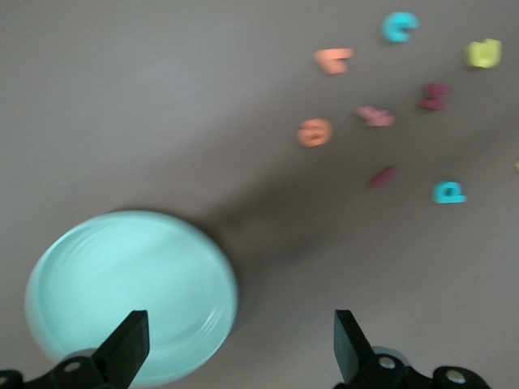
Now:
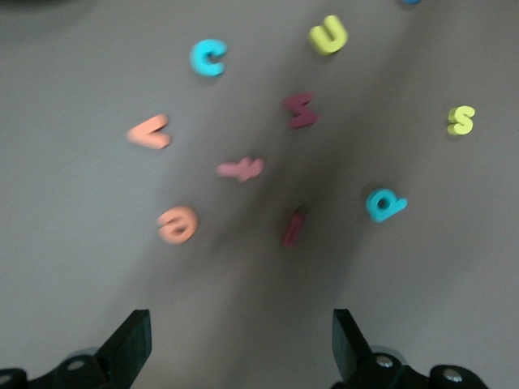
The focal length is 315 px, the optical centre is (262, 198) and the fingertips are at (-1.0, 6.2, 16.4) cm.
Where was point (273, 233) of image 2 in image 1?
[367, 174]
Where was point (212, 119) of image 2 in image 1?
[376, 71]
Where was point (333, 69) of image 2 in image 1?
[473, 79]
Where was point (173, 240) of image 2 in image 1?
[303, 142]
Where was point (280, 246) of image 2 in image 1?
[366, 185]
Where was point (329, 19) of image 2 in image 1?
[492, 42]
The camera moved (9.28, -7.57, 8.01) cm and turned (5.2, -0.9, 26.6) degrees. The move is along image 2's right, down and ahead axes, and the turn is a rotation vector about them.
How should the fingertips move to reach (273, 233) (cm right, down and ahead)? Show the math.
Match in image 1: (367, 174)
Lens distortion: small
With the camera's turn undone = (367, 174) rotated by (-5.2, 0.9, -26.6) degrees = (356, 156)
Disparity in x = 356 − 273 = 83 px
Pixels from centre = 356 − 262 = 94 px
Depth = (focal length × move right − pixels from centre × move ahead) ÷ disparity = (315 × 9.28 − 94 × 8.01) ÷ 83 = (2923.2 − 752.94) ÷ 83 = 2170.26 ÷ 83 = 26.1 cm
Right of the camera = (x − centre x) × depth ÷ focal length = (273 − 262) × 26.1 ÷ 315 = 0.9 cm
Down from the camera = (y − centre y) × depth ÷ focal length = (233 − 198) × 26.1 ÷ 315 = 2.9 cm
Offset = (right, down, depth) − fingertips = (0.9, 2.9, 26.1) − (-1.0, 6.2, 16.4) = (1.9, -3.3, 9.7) cm
If I closed now, would that point be between the fingertips? no
